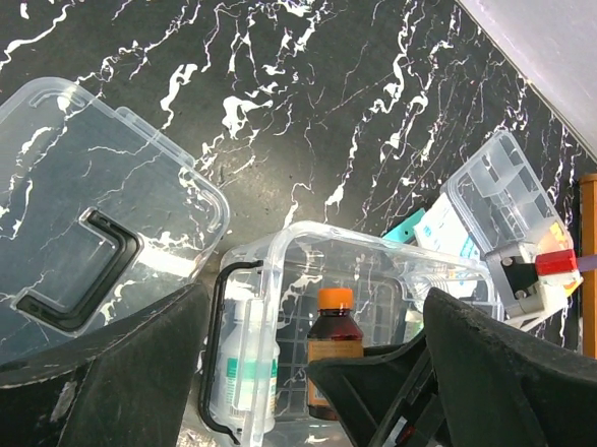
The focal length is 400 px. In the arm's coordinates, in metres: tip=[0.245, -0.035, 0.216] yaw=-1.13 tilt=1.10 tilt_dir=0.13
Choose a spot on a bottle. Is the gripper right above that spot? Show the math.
Bottle: at (336, 335)
Where the gripper would land: (186, 299)
Offset right in the picture ~ 0.095 m
Offset up in the picture ~ -0.027 m
Picture right, in the arm's axes = (cos(yaw), sin(yaw)) = (cos(-1.13), sin(-1.13)) = (0.427, -0.904)
Picture up, in the arm's axes = (-sin(yaw), cos(yaw)) = (0.904, 0.427)
Move = offset right * picture right + offset up * picture up = 0.095 * (0.427, -0.904) + (-0.027) * (0.904, 0.427) = (0.016, -0.097) m
Target = tip + move = (0.245, -0.035) + (0.016, -0.097) = (0.261, -0.132) m
Length of the move = sqrt(0.016**2 + (-0.097)**2) = 0.098 m
Lined up (within 0.02 m)? 0.098 >= 0.02, so no
